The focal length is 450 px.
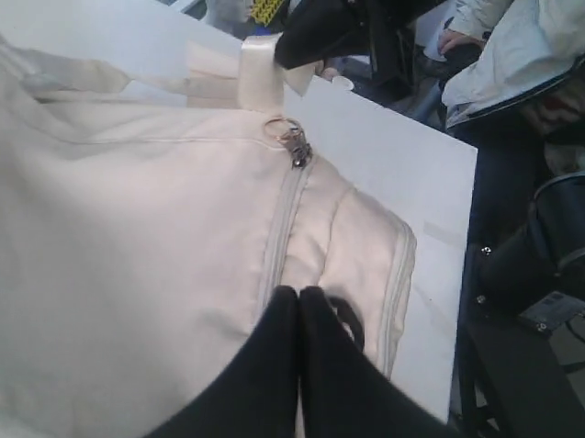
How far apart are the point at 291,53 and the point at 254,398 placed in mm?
304

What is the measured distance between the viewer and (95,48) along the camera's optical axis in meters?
0.658

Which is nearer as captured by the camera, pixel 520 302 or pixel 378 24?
pixel 378 24

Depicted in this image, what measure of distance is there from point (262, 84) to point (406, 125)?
0.413 meters

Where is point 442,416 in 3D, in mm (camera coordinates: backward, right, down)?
(-424, 136, 179)

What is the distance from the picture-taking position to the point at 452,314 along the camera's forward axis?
0.499 meters

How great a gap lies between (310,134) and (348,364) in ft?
1.928

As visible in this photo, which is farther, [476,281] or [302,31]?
[476,281]

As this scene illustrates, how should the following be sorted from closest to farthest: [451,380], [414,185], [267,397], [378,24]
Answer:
[267,397]
[378,24]
[451,380]
[414,185]

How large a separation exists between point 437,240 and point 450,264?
0.122ft

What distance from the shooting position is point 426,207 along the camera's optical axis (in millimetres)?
601

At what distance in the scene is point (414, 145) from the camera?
685mm

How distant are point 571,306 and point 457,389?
0.459 feet

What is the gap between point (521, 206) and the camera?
2.180ft

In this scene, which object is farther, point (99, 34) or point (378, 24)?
point (99, 34)

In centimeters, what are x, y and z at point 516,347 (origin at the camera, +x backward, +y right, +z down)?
(-47.8, 23.1, 13.2)

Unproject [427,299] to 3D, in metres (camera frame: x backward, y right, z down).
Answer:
(-0.506, 0.149, 0.089)

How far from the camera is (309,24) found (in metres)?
0.318

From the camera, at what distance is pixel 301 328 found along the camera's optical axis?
0.095 m

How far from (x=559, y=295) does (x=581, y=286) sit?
1.13 inches

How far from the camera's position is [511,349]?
1.564ft

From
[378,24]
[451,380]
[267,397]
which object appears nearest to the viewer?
[267,397]

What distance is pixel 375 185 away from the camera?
60.9cm
